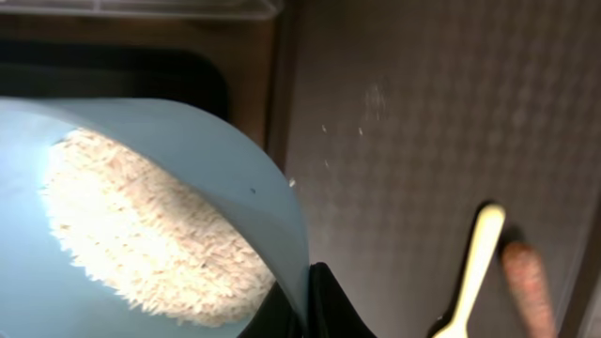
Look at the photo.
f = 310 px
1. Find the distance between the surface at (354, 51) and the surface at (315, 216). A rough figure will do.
123 mm
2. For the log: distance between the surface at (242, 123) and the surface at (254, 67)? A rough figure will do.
39 mm
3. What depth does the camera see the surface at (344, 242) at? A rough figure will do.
240 mm
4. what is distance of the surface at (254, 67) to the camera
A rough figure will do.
208 mm
